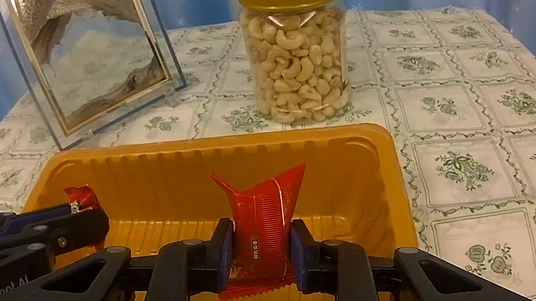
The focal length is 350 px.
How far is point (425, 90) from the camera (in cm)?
34.5
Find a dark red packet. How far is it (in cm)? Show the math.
Location: (262, 209)
Edge pixels: (258, 184), (266, 291)
Apparent span = √((266 - 258)² + (291 - 184)²) = 107 px
Physical span ≈ 4.3 cm
Depth = focal length · physical span / apparent span = 350 · 4.3 / 107 = 14.1 cm
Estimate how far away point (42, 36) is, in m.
0.313
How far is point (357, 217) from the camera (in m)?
0.230
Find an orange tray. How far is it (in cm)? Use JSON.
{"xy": [157, 195], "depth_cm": 26.1}
